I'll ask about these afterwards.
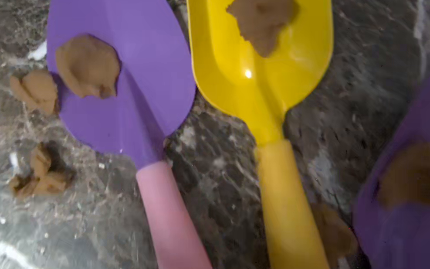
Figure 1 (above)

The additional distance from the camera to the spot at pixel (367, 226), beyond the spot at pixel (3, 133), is 32 mm.
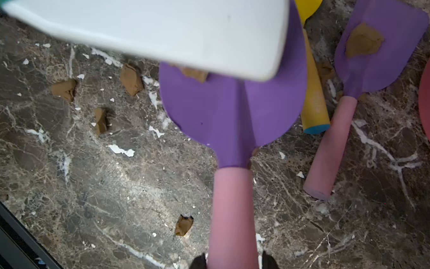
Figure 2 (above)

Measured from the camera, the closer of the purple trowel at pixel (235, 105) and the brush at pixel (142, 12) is the brush.
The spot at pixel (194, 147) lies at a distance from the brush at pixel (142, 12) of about 178 mm.
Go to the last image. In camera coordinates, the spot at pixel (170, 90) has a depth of 102 mm.
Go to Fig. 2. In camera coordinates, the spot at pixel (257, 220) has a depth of 229 mm.
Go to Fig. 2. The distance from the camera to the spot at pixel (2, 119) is 270 mm.
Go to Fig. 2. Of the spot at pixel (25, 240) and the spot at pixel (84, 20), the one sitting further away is the spot at pixel (25, 240).
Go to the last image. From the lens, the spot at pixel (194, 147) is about 242 mm away.
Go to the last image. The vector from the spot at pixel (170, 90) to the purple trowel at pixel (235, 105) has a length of 31 mm.
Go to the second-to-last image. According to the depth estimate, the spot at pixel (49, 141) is 136 mm from the camera.
